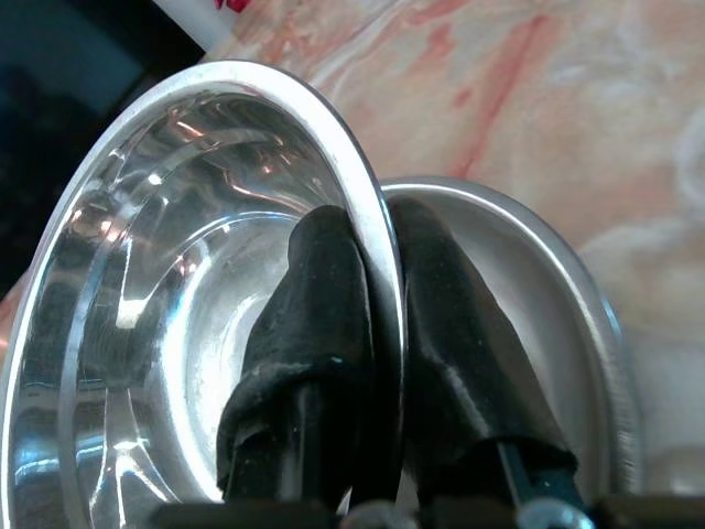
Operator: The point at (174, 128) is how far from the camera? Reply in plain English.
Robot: The point at (174, 128) is at a depth of 13.6 centimeters.
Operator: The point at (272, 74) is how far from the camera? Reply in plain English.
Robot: The point at (272, 74) is at a depth of 9.5 centimeters.
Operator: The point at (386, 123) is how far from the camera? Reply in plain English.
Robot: The point at (386, 123) is at a depth of 26.7 centimeters.
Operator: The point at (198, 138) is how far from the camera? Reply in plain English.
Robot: The point at (198, 138) is at a depth of 13.9 centimeters.
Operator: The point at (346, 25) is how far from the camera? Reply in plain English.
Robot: The point at (346, 25) is at a depth of 41.3 centimeters.
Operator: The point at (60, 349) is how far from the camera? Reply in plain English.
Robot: The point at (60, 349) is at a depth of 15.9 centimeters.
